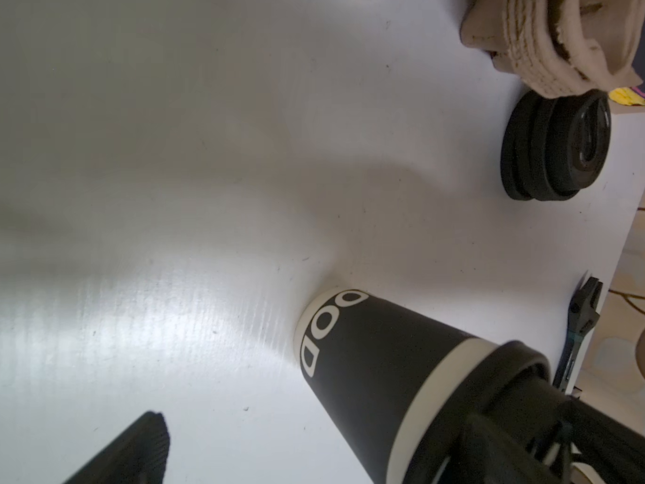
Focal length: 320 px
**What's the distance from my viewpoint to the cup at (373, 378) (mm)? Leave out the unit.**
136

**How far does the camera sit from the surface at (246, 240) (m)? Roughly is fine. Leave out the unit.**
0.16

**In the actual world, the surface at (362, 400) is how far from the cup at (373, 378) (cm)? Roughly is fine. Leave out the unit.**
1

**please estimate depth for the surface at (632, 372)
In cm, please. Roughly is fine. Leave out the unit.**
54

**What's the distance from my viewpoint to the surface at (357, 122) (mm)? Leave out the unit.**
182

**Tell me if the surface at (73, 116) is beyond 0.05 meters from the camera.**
yes

